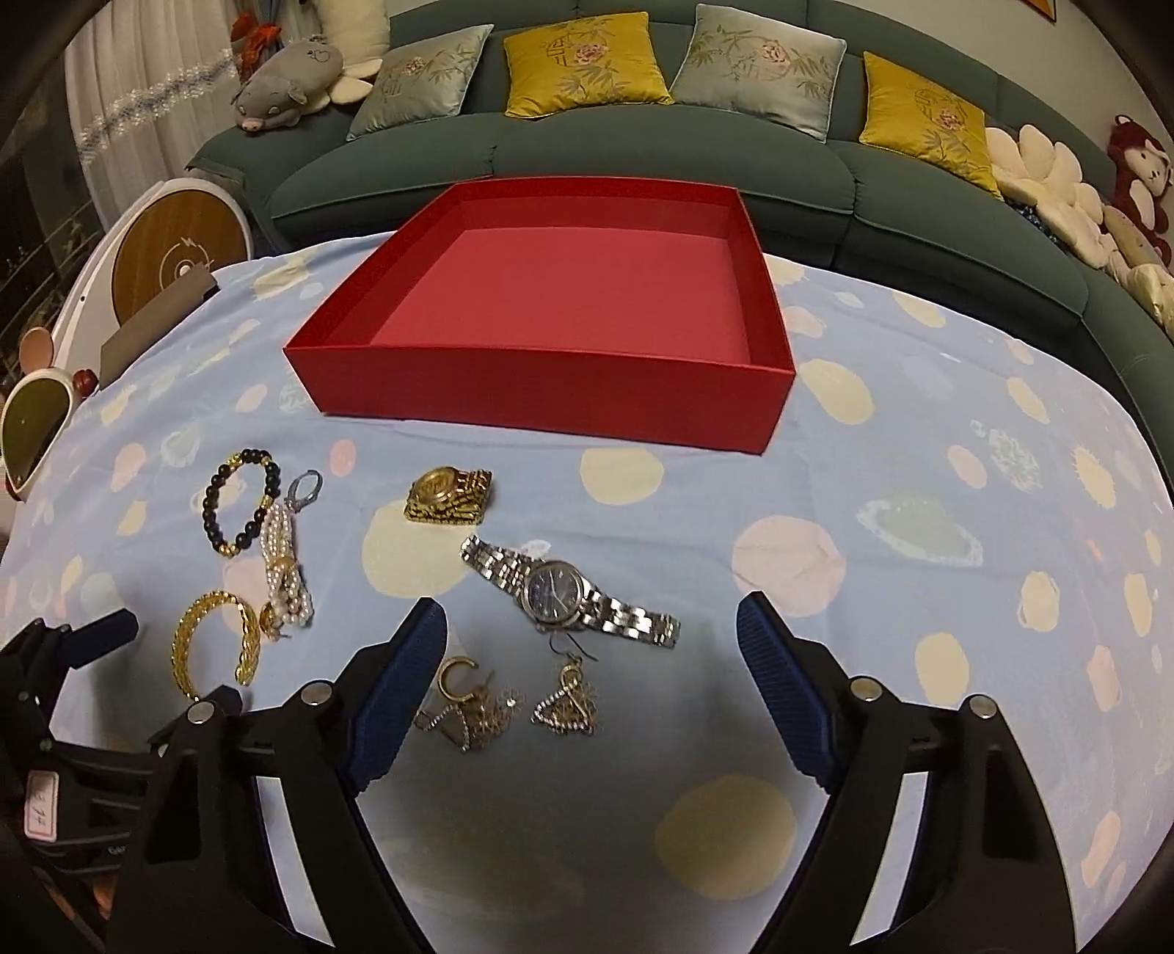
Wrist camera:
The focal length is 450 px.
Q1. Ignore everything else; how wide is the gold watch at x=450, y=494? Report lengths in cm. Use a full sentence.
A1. The physical width of the gold watch at x=450, y=494 comes out to 2.3 centimeters.

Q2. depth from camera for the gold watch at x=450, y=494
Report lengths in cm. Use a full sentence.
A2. Relative to the camera, the gold watch at x=450, y=494 sits at a depth of 17.4 centimeters.

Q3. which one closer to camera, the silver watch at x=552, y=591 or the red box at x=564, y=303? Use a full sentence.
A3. Looking at the silver watch at x=552, y=591 and the red box at x=564, y=303, what sits nearer the lens is the silver watch.

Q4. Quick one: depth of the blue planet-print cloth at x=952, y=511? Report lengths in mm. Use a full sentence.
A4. From the viewpoint of this photo, the blue planet-print cloth at x=952, y=511 is 169 millimeters away.

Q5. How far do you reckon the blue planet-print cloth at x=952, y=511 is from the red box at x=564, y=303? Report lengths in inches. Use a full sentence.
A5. The 3D distance between the blue planet-print cloth at x=952, y=511 and the red box at x=564, y=303 comes to 10.0 inches.

